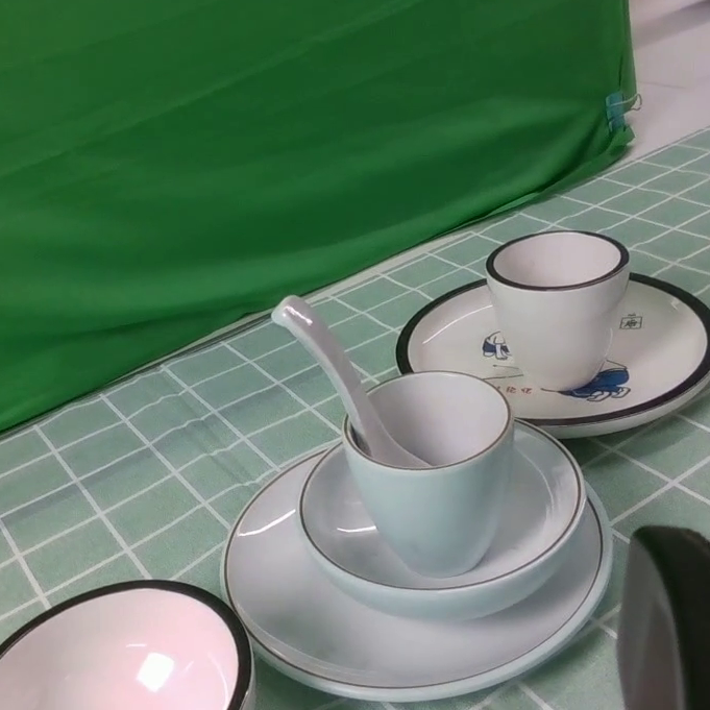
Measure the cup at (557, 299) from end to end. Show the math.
Real size ≈ 9.4 cm
Edges: (557, 230), (557, 390)
Size in pixels = 390 − 230 = 160 px
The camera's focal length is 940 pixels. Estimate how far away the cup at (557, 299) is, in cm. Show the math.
Depth = focal length × real size / size in pixels = 940 × 9.4 / 160 = 55.2 cm
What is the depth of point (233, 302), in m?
0.698
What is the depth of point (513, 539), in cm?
43.3
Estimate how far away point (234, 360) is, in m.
0.658
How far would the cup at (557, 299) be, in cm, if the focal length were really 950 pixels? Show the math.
Depth = focal length × real size / size in pixels = 950 × 9.4 / 160 = 55.8 cm
